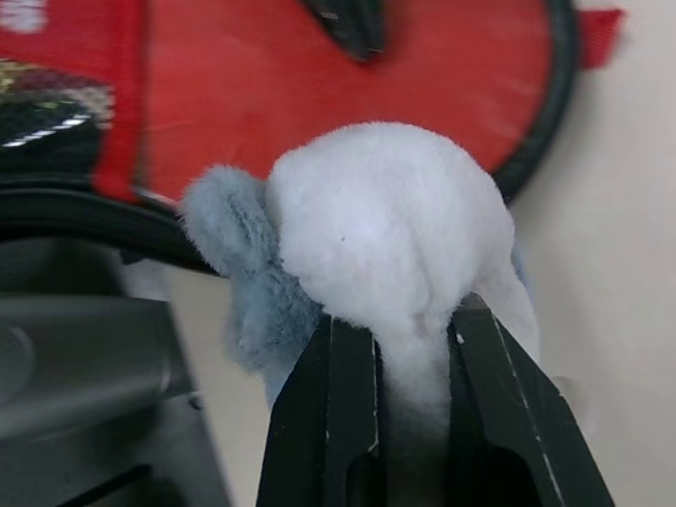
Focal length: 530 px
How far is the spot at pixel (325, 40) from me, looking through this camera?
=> It's 0.175 m away.
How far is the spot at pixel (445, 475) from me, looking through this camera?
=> It's 0.072 m away.
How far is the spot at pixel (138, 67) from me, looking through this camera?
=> It's 0.181 m away.
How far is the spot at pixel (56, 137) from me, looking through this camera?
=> It's 0.181 m away.
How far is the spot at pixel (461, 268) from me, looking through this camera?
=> It's 0.077 m away.
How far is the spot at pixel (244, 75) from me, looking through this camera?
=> It's 0.178 m away.
